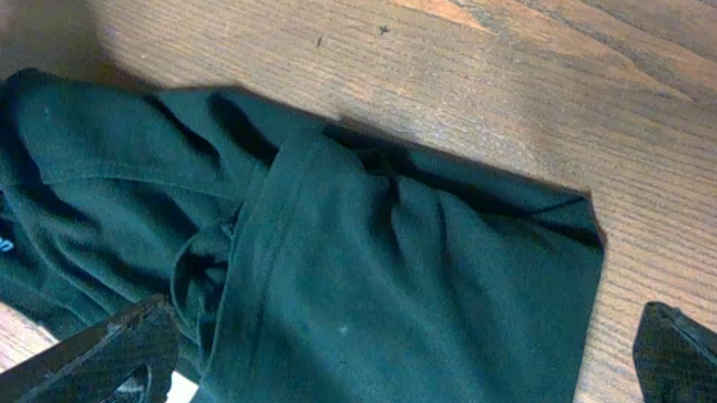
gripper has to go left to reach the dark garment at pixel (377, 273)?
yep
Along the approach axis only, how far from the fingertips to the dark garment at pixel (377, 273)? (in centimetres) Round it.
approx. 12 centimetres
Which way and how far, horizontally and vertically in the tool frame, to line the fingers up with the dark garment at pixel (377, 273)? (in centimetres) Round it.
1 centimetre left, then 8 centimetres down
